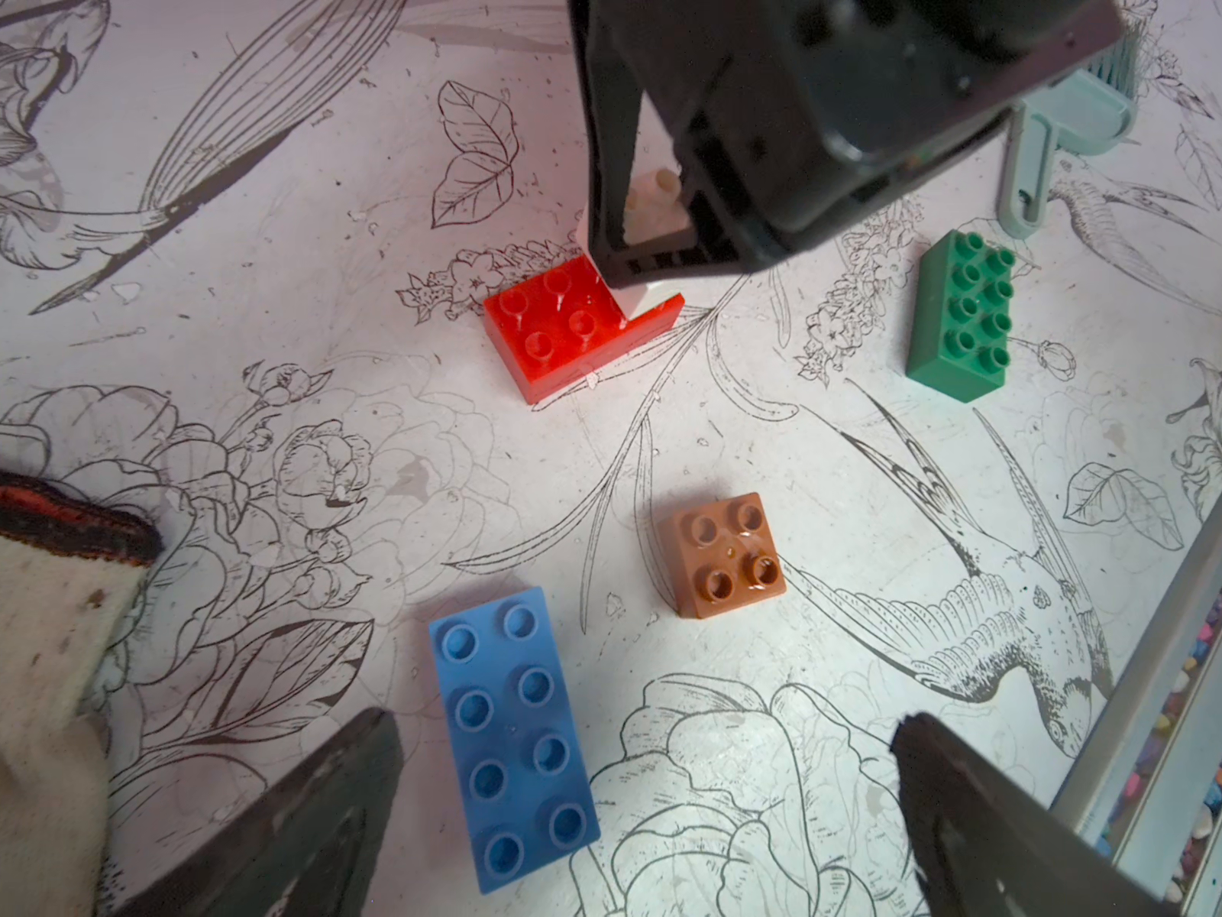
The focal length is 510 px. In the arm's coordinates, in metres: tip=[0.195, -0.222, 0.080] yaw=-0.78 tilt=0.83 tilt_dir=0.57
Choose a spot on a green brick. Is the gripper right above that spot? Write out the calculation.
Green brick: at (961, 303)
Going straight down, the gripper lands at: (596, 698)
Error right in the image ≈ 0.147 m
Error up in the image ≈ 0.141 m
Image right, in the arm's axes = (cos(yaw), sin(yaw)) = (cos(-0.78), sin(-0.78)) = (0.711, -0.703)
Image up, in the arm's axes = (-sin(yaw), cos(yaw)) = (0.703, 0.711)
Move = error right · image right + error up · image up = 0.147 · (0.711, -0.703) + 0.141 · (0.703, 0.711) = (0.204, -0.003) m
New position = tip + move = (0.195, -0.222) + (0.204, -0.003) = (0.399, -0.225) m
Distance to move = √(0.204² + (-0.003)²) = 0.204 m
Lined up (within 0.02 m)? 0.204 ≥ 0.02, so no
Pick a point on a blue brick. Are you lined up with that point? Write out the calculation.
Blue brick: at (503, 689)
Going straight down, the gripper lands at: (596, 698)
Error right in the image ≈ -0.029 m
Error up in the image ≈ 0.004 m
Image right, in the arm's axes = (cos(yaw), sin(yaw)) = (cos(-0.78), sin(-0.78)) = (0.711, -0.703)
Image up, in the arm's axes = (-sin(yaw), cos(yaw)) = (0.703, 0.711)
Move = error right · image right + error up · image up = -0.029 · (0.711, -0.703) + 0.004 · (0.703, 0.711) = (-0.018, 0.023) m
New position = tip + move = (0.195, -0.222) + (-0.018, 0.023) = (0.177, -0.199) m
Distance to move = √((-0.018)² + 0.023²) = 0.029 m
Lined up (within 0.02 m)? 0.029 ≥ 0.02, so no
